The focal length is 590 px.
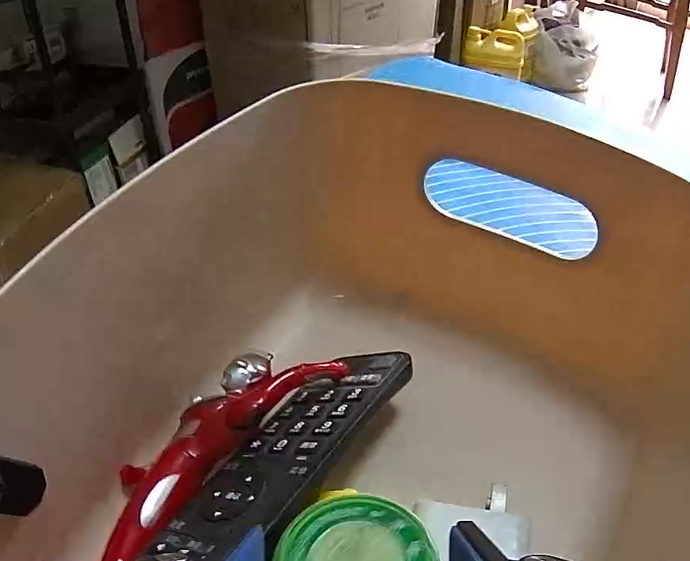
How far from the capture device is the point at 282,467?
0.633ft

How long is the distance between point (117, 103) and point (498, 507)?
96.4 cm

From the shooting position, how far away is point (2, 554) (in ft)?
0.550

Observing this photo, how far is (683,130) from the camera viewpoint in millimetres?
1522

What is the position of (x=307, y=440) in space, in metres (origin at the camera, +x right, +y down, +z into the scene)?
(-0.014, 0.056, 0.204)

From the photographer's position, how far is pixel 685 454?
0.533 ft

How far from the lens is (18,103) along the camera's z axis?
0.934 m

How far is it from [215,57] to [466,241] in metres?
0.871

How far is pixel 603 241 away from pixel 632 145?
27.8 cm

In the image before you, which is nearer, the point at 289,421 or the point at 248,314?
the point at 289,421

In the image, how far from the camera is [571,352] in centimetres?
25.9

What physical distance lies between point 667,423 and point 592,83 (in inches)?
69.83

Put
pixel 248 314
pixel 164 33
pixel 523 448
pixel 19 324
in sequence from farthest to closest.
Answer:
pixel 164 33
pixel 248 314
pixel 523 448
pixel 19 324

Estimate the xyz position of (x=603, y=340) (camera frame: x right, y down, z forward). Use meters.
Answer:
(0.116, 0.023, 0.247)

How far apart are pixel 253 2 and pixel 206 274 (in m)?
0.773

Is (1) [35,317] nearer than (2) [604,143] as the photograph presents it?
Yes

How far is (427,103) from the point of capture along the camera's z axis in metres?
0.244

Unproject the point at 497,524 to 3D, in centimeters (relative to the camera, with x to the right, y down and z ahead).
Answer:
(5.4, 8.4, 18.7)

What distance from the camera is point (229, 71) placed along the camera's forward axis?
0.998m

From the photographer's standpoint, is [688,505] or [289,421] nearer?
[688,505]

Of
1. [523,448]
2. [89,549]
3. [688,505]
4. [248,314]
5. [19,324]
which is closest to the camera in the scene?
[688,505]

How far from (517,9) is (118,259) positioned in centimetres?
159.8

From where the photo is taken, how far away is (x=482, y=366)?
277mm
